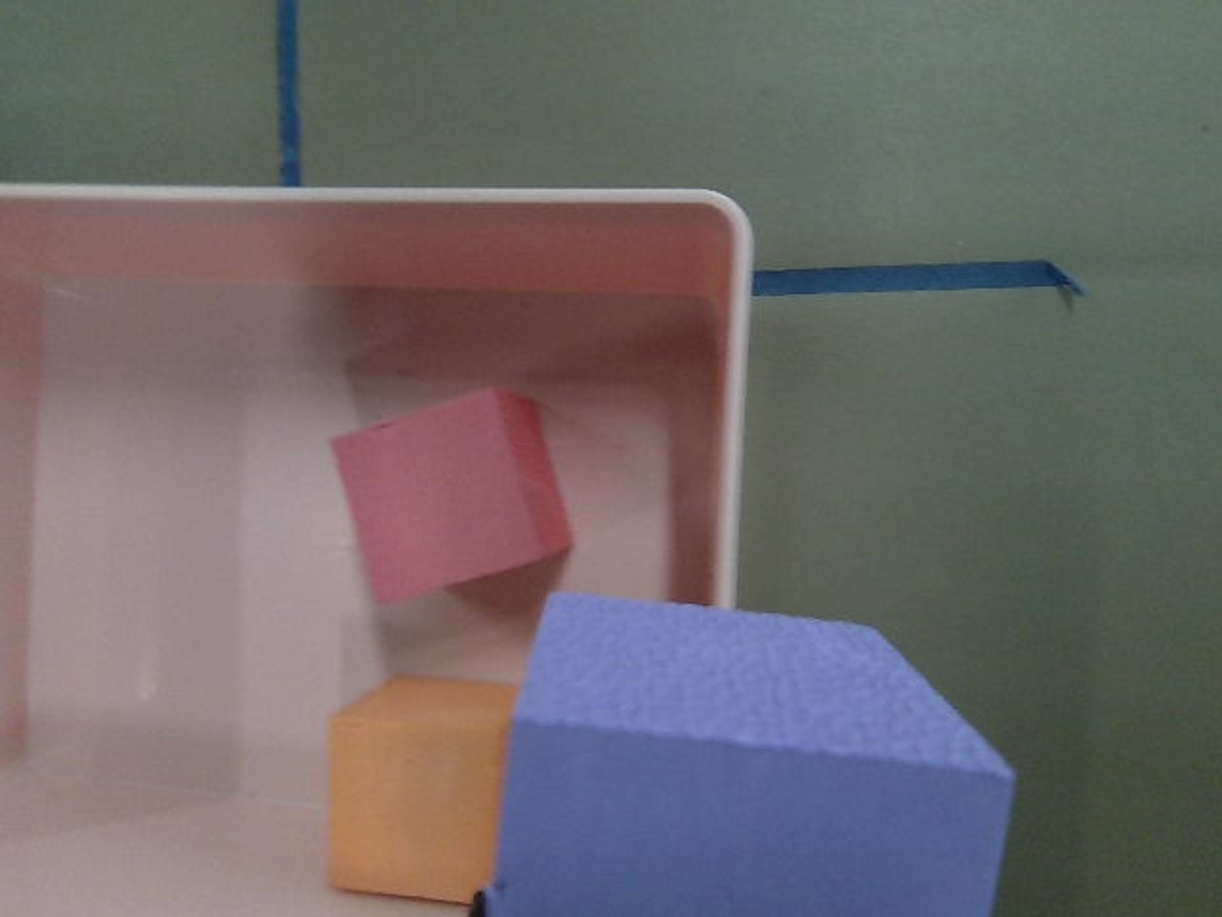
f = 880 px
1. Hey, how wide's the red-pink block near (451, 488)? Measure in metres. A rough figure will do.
That'd be about 0.08 metres.
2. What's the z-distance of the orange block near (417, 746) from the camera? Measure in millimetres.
306 millimetres, roughly.
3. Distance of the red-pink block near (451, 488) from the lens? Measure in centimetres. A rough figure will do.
Roughly 30 centimetres.
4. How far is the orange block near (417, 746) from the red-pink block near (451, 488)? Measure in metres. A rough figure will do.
Roughly 0.09 metres.
